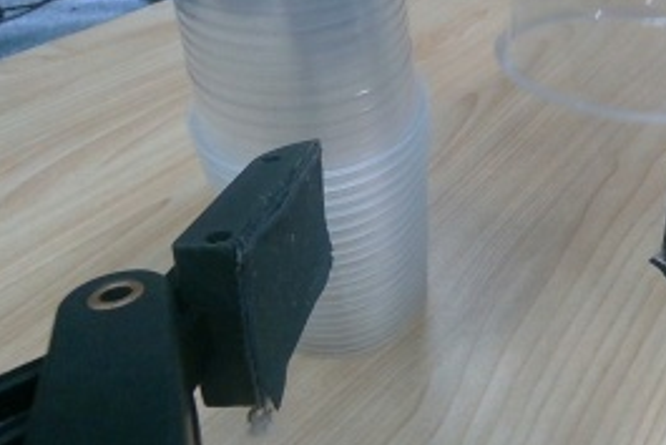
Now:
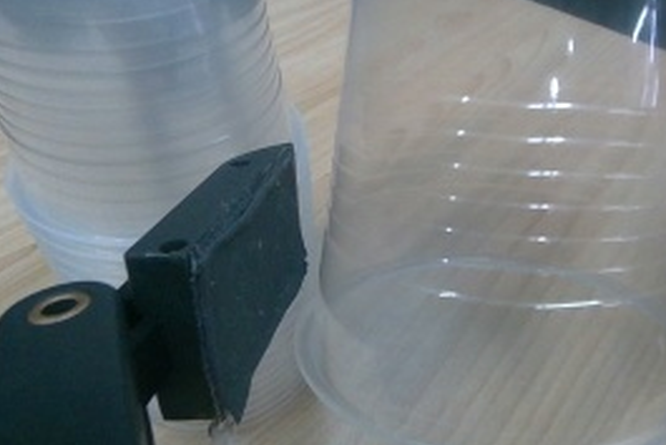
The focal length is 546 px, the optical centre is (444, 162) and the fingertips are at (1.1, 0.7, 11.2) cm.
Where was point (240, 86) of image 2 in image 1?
[381, 48]
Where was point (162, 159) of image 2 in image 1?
[312, 108]
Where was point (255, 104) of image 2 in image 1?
[391, 64]
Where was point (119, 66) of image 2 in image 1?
[287, 26]
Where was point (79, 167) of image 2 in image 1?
[247, 110]
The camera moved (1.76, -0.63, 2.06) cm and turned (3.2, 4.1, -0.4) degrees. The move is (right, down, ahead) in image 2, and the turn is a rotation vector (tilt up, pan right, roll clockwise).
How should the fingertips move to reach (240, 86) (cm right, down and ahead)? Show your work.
In image 1: (381, 48)
Lens distortion: small
With the camera's turn undone = (381, 48) rotated by (-3.2, -4.1, 0.4) degrees = (343, 78)
Parallax in x = 343 − 240 = 103 px
Pixels from centre = 343 − 444 = -101 px
Depth = (focal length × move right − pixels from centre × move ahead) / parallax = (546 × 1.76 − (-101) × 2.06) / 103 = (960.96 − (-208.06)) / 103 = 1169.02 / 103 = 11.3 cm
Right of the camera = (x − centre x) × depth / focal length = (240 − 444) × 11.3 / 546 = -4.2 cm
Down from the camera = (y − centre y) × depth / focal length = (86 − 162) × 11.3 / 546 = -1.6 cm
Offset = (right, down, depth) − fingertips = (-4.2, -1.6, 11.3) − (1.1, 0.7, 11.2) = (-5.3, -2.3, 0.1) cm
Between the fingers? no
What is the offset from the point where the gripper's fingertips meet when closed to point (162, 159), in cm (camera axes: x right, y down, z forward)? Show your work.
In image 1: (312, 108)
Lens distortion: small
With the camera's turn undone = (312, 108) rotated by (-3.2, -4.1, 0.4) degrees = (271, 137)
Parallax in x = 271 − 162 = 109 px
Pixels from centre = 271 − 444 = -173 px
Depth = (focal length × move right − pixels from centre × move ahead) / parallax = (546 × 1.76 − (-173) × 2.06) / 109 = (960.96 − (-356.38)) / 109 = 1317.34 / 109 = 12.1 cm
Right of the camera = (x − centre x) × depth / focal length = (162 − 444) × 12.1 / 546 = -6.2 cm
Down from the camera = (y − centre y) × depth / focal length = (159 − 162) × 12.1 / 546 = -0.1 cm
Offset = (right, down, depth) − fingertips = (-6.2, -0.1, 12.1) − (1.1, 0.7, 11.2) = (-7.3, -0.8, 0.9) cm
Between the fingers? no
